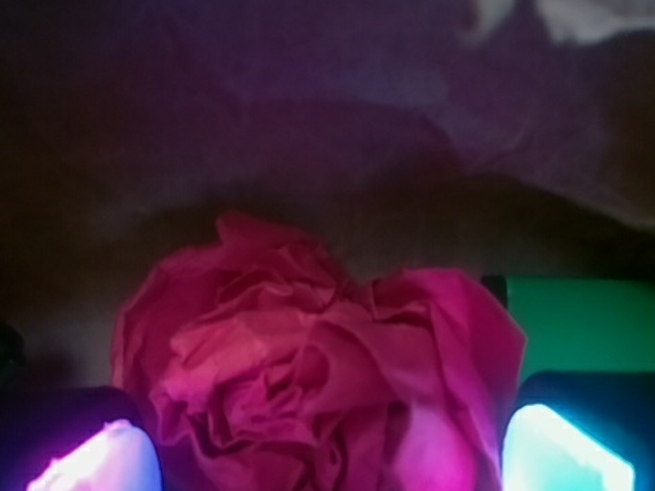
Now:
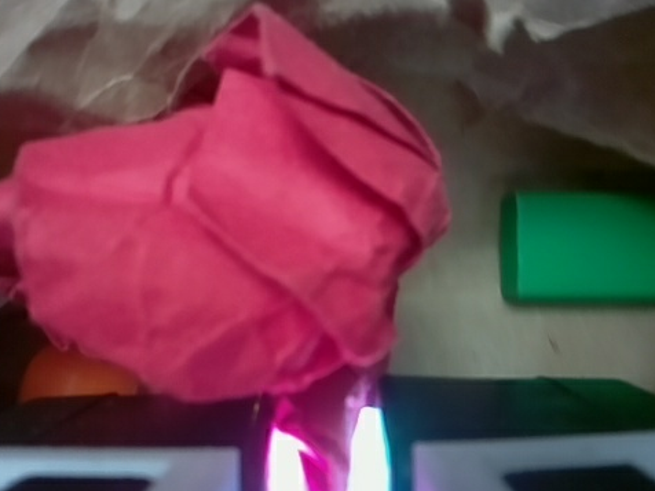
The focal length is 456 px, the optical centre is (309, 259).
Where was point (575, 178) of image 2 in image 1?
[577, 253]
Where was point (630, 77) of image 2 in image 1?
out of view
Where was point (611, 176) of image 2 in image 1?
[623, 252]
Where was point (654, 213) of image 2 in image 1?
out of view
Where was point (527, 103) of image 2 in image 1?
[532, 161]
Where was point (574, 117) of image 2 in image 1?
[602, 187]
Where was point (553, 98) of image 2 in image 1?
[573, 156]
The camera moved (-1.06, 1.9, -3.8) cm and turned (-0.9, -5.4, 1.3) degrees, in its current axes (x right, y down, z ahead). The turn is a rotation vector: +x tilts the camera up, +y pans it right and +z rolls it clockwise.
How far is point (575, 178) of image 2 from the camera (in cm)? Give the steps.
Same point in image 1: (577, 253)
Lens distortion: too large to triangulate
Depth by eye ~ 12.5 cm
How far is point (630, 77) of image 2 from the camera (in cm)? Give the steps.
Same point in image 1: out of view, so can't triangulate
Depth by eye ~ 8.6 cm
